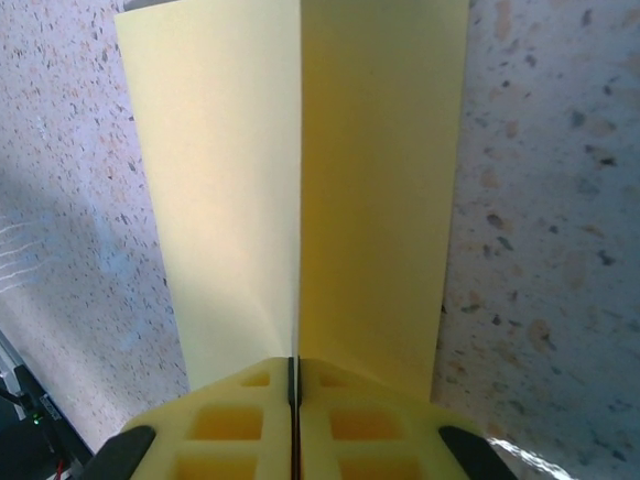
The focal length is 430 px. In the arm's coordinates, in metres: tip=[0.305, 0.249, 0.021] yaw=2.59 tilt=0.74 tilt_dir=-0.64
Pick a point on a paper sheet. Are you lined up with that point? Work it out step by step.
Paper sheet: pixel (215, 67)
Spot straight below the gripper: (328, 353)
Gap right in the picture ≈ -0.034 m
Gap up in the picture ≈ 0.063 m
Picture right, in the arm's axes = (cos(yaw), sin(yaw)) = (cos(2.59), sin(2.59)) = (-0.852, 0.524)
Picture up, in the arm's axes = (-sin(yaw), cos(yaw)) = (-0.524, -0.852)
Move = gap right × picture right + gap up × picture up = -0.034 × (-0.852, 0.524) + 0.063 × (-0.524, -0.852) = (-0.004, -0.071) m
New position = tip + move = (0.305, 0.249) + (-0.004, -0.071) = (0.301, 0.178) m
Length of the move = √((-0.004)² + (-0.071)²) = 0.071 m
Lined up (within 0.02 m)? 0.071 ≥ 0.02, so no
